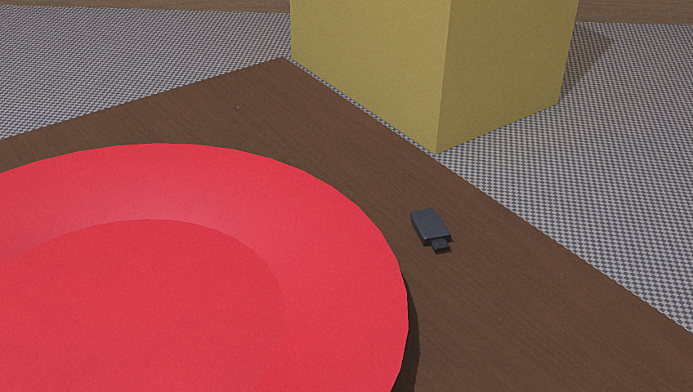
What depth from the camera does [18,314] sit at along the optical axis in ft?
1.07

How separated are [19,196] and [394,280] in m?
0.20

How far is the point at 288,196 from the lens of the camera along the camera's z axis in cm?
38.2

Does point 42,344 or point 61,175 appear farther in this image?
point 61,175

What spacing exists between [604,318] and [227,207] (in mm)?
186

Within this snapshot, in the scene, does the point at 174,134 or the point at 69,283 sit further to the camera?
the point at 174,134

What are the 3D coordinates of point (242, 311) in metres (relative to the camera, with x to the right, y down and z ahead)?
(-0.045, 0.050, 0.329)

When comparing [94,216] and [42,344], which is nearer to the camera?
[42,344]

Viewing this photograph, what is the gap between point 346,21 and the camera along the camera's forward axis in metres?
2.23

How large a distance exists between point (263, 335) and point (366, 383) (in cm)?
5.5

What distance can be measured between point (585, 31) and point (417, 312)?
269.9cm

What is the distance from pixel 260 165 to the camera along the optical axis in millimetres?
401

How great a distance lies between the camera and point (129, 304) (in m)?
0.33

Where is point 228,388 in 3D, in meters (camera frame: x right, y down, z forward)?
(-0.046, 0.075, 0.295)

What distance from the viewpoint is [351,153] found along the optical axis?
44.0 cm

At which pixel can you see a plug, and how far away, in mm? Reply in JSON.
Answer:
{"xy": [431, 229], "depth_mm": 375}

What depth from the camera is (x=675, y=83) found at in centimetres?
248.4

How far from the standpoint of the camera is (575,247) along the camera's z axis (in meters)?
1.80
